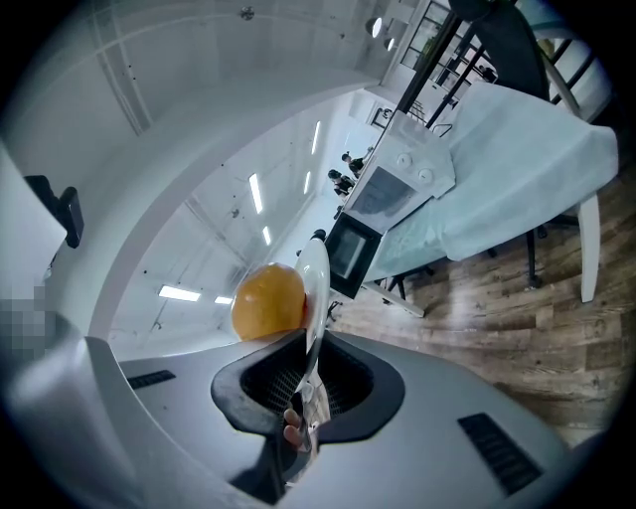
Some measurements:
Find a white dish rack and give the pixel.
no white dish rack visible
Find the depth of the spot at pixel [237, 362]. Round it.
6 centimeters
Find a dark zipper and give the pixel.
can't see any dark zipper
Point to the microwave, then give the depth in cm.
[350, 255], 68 centimeters
